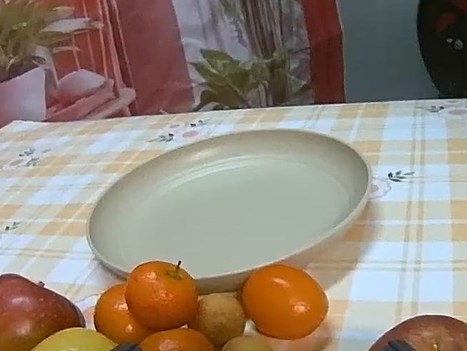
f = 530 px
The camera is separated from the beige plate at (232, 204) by 38.4 cm.
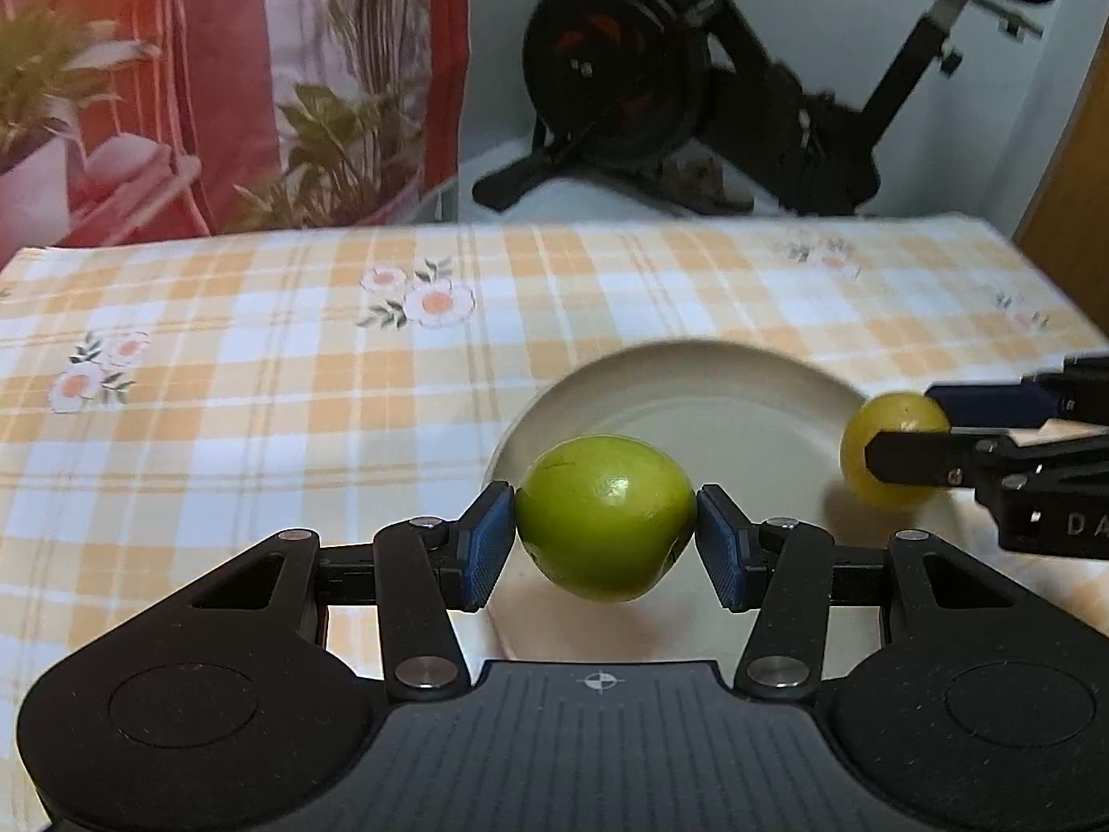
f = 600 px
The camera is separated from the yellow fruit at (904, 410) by 19.8 cm.
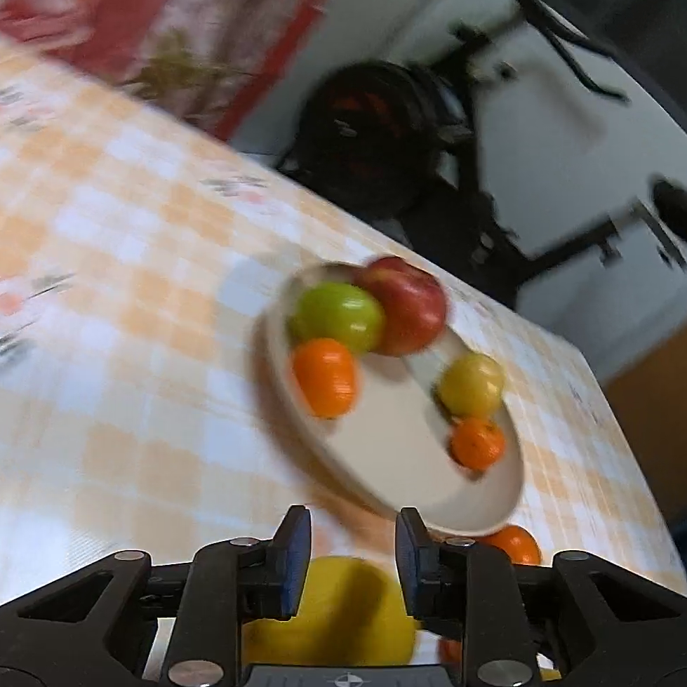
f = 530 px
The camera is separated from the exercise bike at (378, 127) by 126.1 cm.
